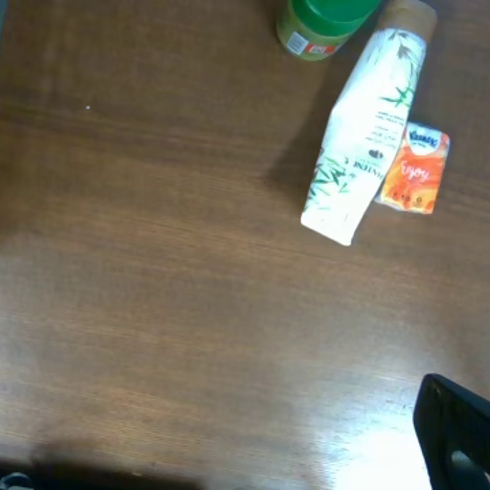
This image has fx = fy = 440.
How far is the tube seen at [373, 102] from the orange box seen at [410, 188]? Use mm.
84 millimeters.
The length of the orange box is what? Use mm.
79 millimeters.
